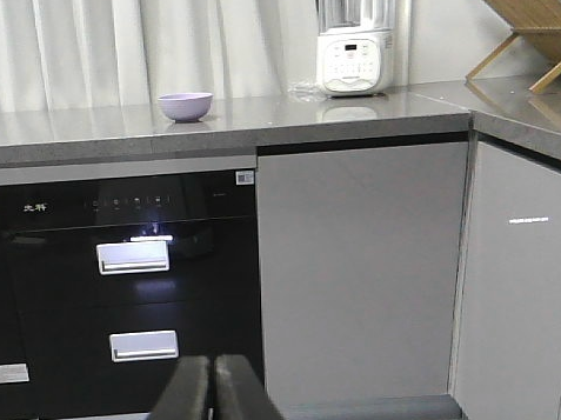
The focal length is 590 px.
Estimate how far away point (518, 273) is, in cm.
110.9
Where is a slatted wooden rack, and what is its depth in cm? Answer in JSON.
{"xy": [547, 18], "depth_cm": 144.1}
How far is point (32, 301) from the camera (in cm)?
139.6
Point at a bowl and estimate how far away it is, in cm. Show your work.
Location: (184, 107)
Edge pixels: (161, 108), (210, 106)
Apparent size = √((210 - 161)² + (108 - 106)²) = 49 px
Physical size ≈ 11.3 cm
Distance from the camera = focal length · physical size / apparent size = 590 · 11.3 / 49 = 136.1 cm
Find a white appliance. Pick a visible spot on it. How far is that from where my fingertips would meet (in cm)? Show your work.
Where the fingertips would meet: at (214, 401), depth ≈ 12.0 cm
White appliance: at (356, 18), depth ≈ 159.6 cm
Forward = object depth - fingertip depth = 159.6 - 12.0 = 147.6 cm
Right of the fingertips ≈ 38.8 cm
Down from the fingertips ≈ -67.4 cm
Straight-line distance = √(forward² + right² + down²) = √(147.6² + 38.8² + (-67.4)²) = 166.8 cm
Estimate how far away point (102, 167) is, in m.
1.28
